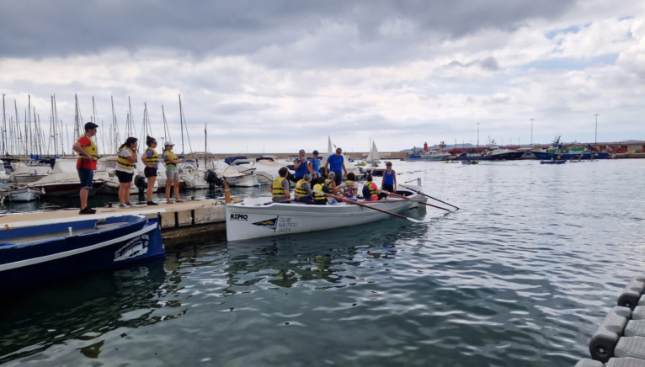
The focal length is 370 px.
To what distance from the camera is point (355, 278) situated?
7707 mm

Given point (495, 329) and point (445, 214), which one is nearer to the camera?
point (495, 329)

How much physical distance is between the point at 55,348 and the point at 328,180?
30.3 feet

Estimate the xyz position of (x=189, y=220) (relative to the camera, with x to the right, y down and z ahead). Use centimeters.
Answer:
(-418, 115, 1145)

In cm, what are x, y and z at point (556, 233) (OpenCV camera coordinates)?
(745, 160, 1165)

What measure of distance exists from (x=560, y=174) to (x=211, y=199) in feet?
137

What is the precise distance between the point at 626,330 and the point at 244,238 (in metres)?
8.74

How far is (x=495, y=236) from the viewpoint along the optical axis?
11.4 metres

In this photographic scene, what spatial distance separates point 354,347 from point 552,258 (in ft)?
21.4

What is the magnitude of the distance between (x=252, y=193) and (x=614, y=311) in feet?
82.9

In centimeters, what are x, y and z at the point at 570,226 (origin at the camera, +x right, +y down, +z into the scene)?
(859, 150, 1266)

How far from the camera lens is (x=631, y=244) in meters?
10.1

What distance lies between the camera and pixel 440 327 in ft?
17.7

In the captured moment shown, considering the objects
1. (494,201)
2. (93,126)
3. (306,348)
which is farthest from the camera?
(494,201)

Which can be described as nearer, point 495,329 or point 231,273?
point 495,329

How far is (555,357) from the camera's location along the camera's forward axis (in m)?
4.61

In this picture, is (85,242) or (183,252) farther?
(183,252)

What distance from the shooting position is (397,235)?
12.1 m

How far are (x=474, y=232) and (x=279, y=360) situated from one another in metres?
9.33

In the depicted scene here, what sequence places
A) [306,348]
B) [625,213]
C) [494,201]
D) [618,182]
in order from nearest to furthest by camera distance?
[306,348] → [625,213] → [494,201] → [618,182]

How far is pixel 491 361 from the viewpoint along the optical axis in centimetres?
452

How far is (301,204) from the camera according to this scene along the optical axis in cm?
1123

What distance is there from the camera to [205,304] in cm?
634
